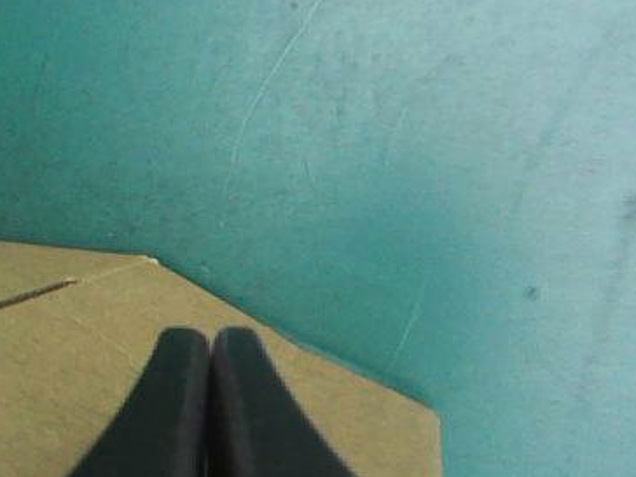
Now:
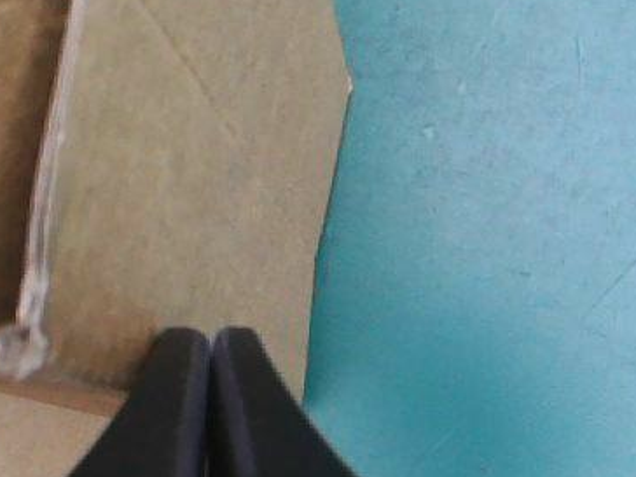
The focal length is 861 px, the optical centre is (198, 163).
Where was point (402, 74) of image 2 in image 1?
[170, 221]
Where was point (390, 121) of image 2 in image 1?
[170, 265]
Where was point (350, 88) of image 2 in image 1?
[126, 249]
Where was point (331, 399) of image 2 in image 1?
out of view
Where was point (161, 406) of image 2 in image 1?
on the gripper
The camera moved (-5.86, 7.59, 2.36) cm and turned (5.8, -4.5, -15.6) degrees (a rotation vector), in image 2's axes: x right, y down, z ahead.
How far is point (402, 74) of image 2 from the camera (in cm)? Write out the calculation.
In image 1: (170, 221)
Lens distortion: small
With the camera's turn undone = (170, 221) rotated by (-5.8, 4.5, 15.6) degrees = (210, 308)
Shift in y = 308 − 74 = 234 px
Pixels from centre = 308 − 163 = 145 px
Depth = (focal length × move down − pixels from centre × move ahead) ÷ shift = (861 × 7.59 − 145 × 2.36) ÷ 234 = (6534.99 − 342.2) ÷ 234 = 6192.79 ÷ 234 = 26.5 cm
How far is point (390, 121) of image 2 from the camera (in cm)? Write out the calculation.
In image 1: (170, 265)
Lens distortion: small
With the camera's turn undone = (170, 265) rotated by (-5.8, 4.5, 15.6) degrees = (198, 351)
Shift in y = 351 − 121 = 230 px
Pixels from centre = 351 − 163 = 188 px
Depth = (focal length × move down − pixels from centre × move ahead) ÷ shift = (861 × 7.59 − 188 × 2.36) ÷ 230 = (6534.99 − 443.68) ÷ 230 = 6091.31 ÷ 230 = 26.5 cm
